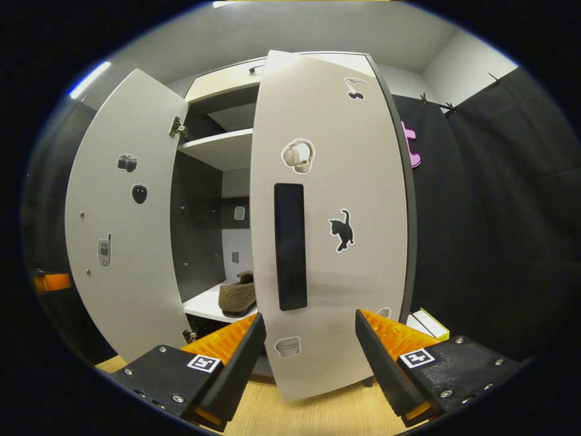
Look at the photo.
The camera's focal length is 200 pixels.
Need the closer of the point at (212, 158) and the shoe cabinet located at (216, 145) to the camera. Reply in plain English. Checking the point at (212, 158) against the shoe cabinet located at (216, 145), the one with less depth is the shoe cabinet located at (216, 145).
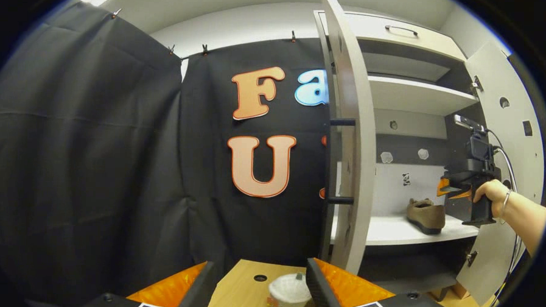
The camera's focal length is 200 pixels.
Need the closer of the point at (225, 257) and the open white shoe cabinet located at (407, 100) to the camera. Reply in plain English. Checking the point at (225, 257) against the open white shoe cabinet located at (407, 100), the one with less depth is the open white shoe cabinet located at (407, 100).
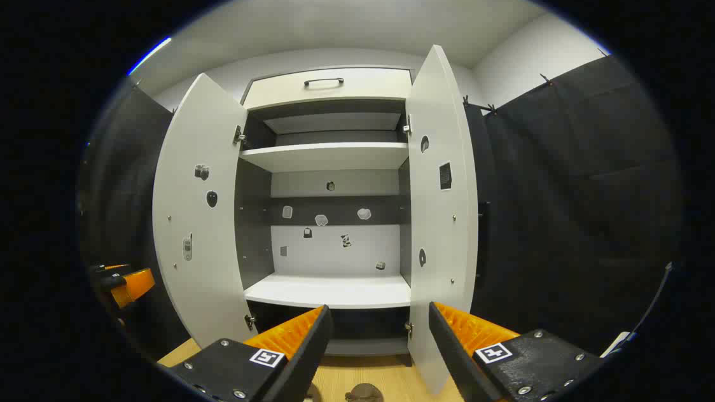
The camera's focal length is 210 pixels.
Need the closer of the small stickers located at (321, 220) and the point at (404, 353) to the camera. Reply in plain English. Checking the small stickers located at (321, 220) against the point at (404, 353), the one with less depth is the point at (404, 353).
